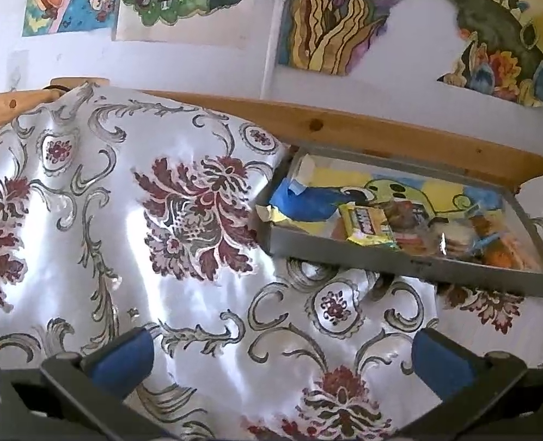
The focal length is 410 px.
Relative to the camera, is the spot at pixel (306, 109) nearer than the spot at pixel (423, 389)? No.
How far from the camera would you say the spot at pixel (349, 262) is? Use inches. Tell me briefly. Maybe 17.1 inches.
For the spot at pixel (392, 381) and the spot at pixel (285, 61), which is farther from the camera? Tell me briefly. The spot at pixel (285, 61) is the farther one.
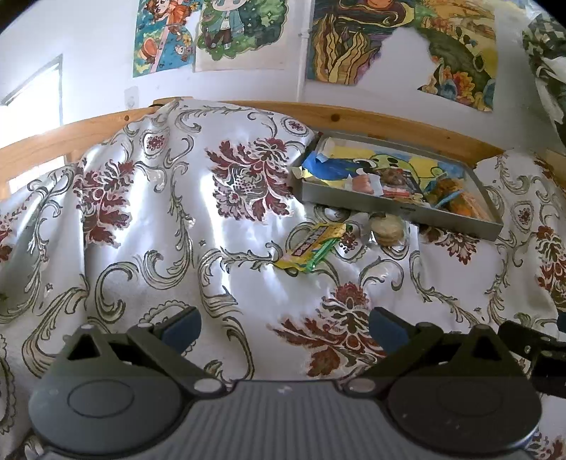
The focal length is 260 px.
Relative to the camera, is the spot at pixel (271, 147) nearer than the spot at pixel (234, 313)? No.
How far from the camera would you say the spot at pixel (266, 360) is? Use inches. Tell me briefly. Maybe 8.3 inches.
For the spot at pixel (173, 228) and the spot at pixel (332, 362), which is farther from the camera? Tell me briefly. The spot at pixel (173, 228) is the farther one.
